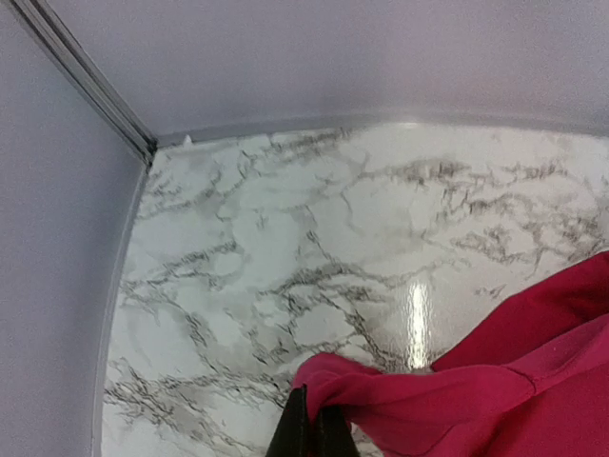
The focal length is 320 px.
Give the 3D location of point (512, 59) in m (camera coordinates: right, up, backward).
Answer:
(0.234, 0.204, -0.284)

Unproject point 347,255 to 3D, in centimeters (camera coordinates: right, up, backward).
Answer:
(3.8, -2.1, -32.5)

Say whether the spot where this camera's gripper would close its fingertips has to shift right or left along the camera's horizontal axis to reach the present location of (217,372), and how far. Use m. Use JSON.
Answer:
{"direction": "left", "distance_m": 0.097}

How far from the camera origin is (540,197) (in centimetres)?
30.8

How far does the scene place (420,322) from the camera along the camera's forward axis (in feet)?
0.936

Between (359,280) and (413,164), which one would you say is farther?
(413,164)

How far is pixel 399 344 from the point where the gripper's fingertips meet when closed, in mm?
211

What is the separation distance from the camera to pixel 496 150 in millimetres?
342

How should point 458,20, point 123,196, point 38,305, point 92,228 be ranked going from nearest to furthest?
point 458,20
point 38,305
point 92,228
point 123,196

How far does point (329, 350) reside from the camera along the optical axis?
0.954 feet

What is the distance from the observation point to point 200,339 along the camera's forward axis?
12.48 inches

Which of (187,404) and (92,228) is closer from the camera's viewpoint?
(187,404)

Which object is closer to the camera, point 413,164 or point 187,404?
point 187,404

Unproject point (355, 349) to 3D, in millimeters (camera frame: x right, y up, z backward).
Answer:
(42, -108, -287)

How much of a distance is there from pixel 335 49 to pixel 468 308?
307mm

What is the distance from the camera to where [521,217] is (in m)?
0.304

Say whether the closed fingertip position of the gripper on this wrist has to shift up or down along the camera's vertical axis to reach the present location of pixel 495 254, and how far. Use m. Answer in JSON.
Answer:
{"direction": "up", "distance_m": 0.033}

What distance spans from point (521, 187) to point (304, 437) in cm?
37.0

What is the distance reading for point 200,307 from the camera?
33.1 centimetres

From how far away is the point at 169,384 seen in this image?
302 mm

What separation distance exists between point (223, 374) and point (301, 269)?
5.36 inches

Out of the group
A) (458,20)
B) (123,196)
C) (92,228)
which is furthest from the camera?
(123,196)

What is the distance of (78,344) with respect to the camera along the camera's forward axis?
0.325 metres

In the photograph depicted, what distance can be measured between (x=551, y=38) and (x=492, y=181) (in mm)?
189

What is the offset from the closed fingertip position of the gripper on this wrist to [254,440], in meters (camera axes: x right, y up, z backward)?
(-0.056, -0.147, -0.173)

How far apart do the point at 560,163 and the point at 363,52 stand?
284mm

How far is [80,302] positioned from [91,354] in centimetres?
7.1
